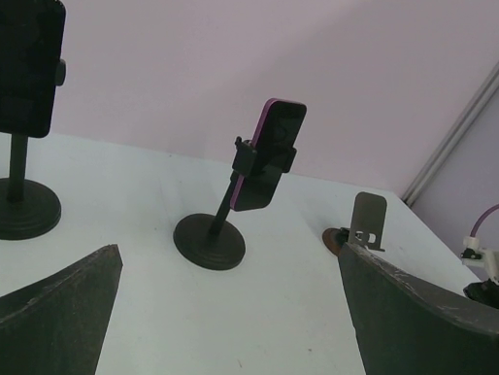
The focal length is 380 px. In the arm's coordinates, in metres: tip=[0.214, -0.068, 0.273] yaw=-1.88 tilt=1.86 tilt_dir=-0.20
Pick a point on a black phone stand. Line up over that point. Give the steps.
Black phone stand: pixel (13, 208)
Where the gripper would land: below the picture
Gap right in the picture: about -0.203 m
Gap up in the picture: about 0.274 m
Picture right, in the arm's axes = (cos(yaw), sin(yaw)) = (cos(-1.88), sin(-1.88)) = (-0.304, -0.953)
Picture up, in the arm's axes = (-sin(yaw), cos(yaw)) = (0.953, -0.304)
Move = gap right * picture right + gap up * picture up = -0.203 * (-0.304, -0.953) + 0.274 * (0.953, -0.304) = (0.323, 0.110) m
Target = tip + move = (0.214, -0.068) + (0.323, 0.110) = (0.537, 0.042) m
Length of the move = sqrt(0.323^2 + 0.110^2) = 0.341 m
Already lined up (within 0.02 m)? 0.341 >= 0.02, so no
